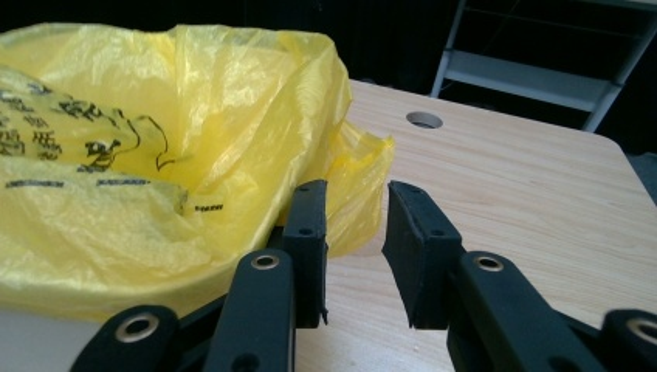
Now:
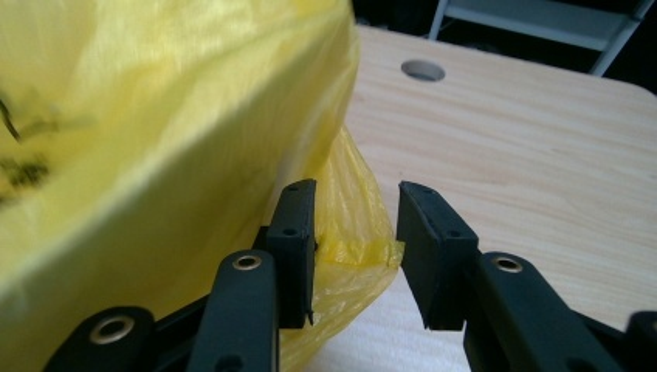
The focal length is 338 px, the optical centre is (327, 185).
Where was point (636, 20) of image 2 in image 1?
[618, 86]
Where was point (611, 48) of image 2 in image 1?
[598, 109]
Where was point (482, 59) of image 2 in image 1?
[473, 112]
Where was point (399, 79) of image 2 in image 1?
[404, 126]
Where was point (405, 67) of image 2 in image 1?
[409, 117]
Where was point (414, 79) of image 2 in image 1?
[417, 126]
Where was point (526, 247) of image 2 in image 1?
[507, 250]
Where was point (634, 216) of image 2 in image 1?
[595, 231]
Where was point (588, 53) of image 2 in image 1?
[577, 113]
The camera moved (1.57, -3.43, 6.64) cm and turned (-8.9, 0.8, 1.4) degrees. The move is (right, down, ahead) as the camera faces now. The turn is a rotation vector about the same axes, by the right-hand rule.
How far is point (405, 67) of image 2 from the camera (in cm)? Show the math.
In image 1: (409, 117)
Lens distortion: small
Corrected for the turn = (409, 117) rotated by (8.9, -0.8, -1.4) degrees = (405, 58)
Disparity in y = 58 - 67 = -9 px, too small to triangulate
Estimated depth: about 37.7 cm
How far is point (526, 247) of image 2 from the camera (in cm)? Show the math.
In image 1: (507, 250)
Lens distortion: small
Corrected for the turn = (507, 250) rotated by (8.9, -0.8, -1.4) degrees = (499, 192)
Disparity in y = 192 - 247 = -55 px
Pixels from centre = 192 - 185 = 7 px
Depth = (focal length * move down - pixels from centre * move ahead) / disparity = (338 * (-3.43) - 7 * 6.64) / (-55) = (-1159.34 - 46.48) / (-55) = -1205.82 / (-55) = 21.9 cm
